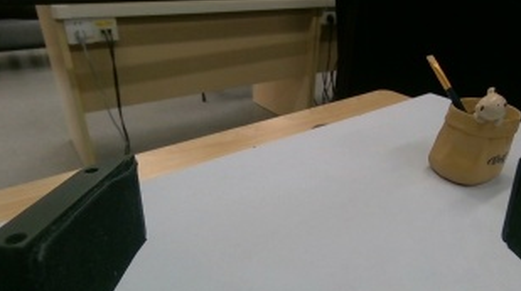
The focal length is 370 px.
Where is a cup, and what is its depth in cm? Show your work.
Position in the image: (472, 143)
Edge pixels: (442, 127), (507, 154)
Size in the image = sqrt((507 - 442)**2 + (154 - 127)**2) = 70 px
Actual size ~ 7.4 cm
Distance from the camera = focal length * actual size / size in the image = 370 * 7.4 / 70 = 39.1 cm
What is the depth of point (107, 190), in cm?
7.6
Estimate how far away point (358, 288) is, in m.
0.273
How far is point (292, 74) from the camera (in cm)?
194.3
